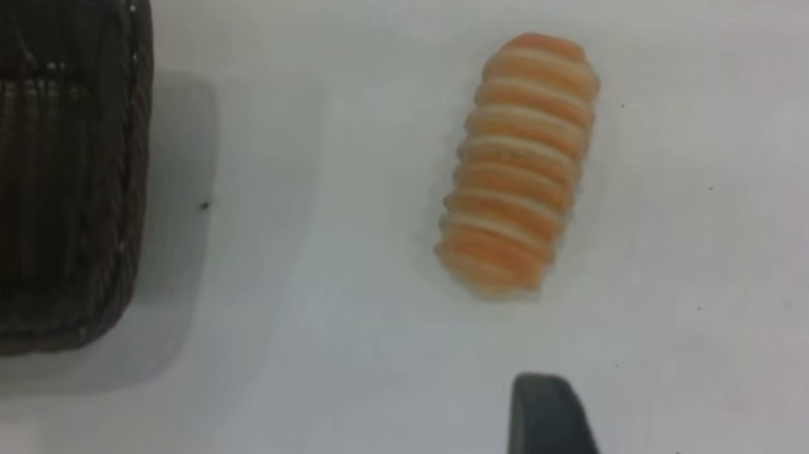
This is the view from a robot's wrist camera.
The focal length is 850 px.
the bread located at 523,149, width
It's about 5.9 cm across.
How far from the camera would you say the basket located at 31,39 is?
Maybe 47.8 cm.
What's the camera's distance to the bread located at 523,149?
Somewhere near 41.9 cm.
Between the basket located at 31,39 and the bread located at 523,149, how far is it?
I get 27.7 cm.
